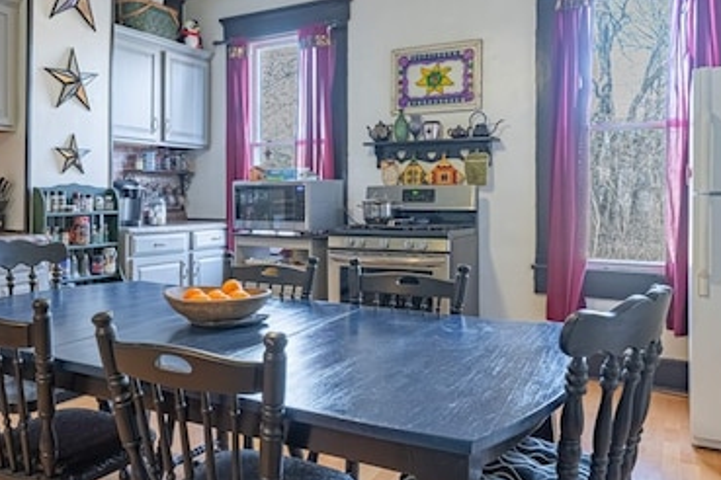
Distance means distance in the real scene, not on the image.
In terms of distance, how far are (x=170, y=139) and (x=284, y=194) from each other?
3.91ft

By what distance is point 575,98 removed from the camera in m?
4.17

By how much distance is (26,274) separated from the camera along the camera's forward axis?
11.5 feet

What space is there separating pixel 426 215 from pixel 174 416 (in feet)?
11.2

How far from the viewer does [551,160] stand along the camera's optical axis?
14.0 feet

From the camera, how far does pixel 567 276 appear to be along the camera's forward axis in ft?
13.8

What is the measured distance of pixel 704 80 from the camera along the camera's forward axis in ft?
10.3

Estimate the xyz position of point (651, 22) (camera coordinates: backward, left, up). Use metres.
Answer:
(-4.14, -1.74, 1.32)

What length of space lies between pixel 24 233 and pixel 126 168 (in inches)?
55.6

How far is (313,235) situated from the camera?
447 cm

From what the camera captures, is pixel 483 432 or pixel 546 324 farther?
pixel 546 324

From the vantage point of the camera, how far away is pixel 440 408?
1.36m

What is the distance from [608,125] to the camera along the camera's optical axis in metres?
4.22

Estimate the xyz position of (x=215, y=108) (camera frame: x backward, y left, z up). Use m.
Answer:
(-5.44, 1.24, 1.12)

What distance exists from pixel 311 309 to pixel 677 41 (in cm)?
290

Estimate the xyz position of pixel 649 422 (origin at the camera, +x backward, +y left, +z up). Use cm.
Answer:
(-364, -145, -92)

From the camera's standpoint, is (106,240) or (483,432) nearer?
(483,432)

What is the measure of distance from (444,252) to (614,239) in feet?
3.51

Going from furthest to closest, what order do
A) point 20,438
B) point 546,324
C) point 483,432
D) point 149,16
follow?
point 149,16 > point 546,324 > point 20,438 > point 483,432

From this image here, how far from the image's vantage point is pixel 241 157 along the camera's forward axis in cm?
528

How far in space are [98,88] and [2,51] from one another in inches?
26.4

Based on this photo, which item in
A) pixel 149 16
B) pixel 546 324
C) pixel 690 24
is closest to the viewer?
pixel 546 324
